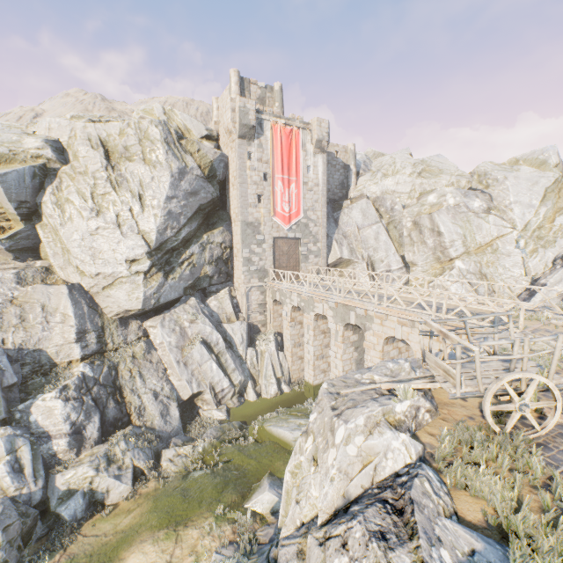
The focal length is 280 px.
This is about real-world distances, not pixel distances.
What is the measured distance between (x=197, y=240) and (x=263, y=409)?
13.8 meters

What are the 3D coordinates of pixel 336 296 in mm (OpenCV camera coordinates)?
(3455, 912, 17688)

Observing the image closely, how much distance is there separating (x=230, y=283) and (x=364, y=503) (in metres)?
22.9

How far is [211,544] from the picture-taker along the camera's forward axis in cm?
991

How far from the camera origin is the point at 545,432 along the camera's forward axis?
4.96 metres

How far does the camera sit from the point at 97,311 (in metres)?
19.0

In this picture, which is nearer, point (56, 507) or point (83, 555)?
point (83, 555)

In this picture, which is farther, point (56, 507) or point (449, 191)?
point (449, 191)

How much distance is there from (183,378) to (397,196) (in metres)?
28.7

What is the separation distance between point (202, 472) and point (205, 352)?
312 inches

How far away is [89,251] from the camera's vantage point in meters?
18.8

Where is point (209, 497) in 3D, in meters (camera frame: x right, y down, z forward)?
(-3.00, 9.04, 11.78)

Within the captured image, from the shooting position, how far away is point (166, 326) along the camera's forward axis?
2030 centimetres

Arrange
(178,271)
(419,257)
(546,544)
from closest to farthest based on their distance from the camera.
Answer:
(546,544) → (178,271) → (419,257)

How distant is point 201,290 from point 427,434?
2153 cm

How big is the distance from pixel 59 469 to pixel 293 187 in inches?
950

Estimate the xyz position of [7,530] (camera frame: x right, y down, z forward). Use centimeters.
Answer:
(-992, 900, 1020)

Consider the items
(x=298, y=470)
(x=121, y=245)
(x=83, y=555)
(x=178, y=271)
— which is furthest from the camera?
(x=178, y=271)

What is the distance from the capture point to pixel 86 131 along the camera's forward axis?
810 inches

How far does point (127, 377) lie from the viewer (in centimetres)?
1798

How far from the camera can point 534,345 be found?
8.70 meters

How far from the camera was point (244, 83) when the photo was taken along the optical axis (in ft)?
90.5

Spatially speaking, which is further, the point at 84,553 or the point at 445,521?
the point at 84,553
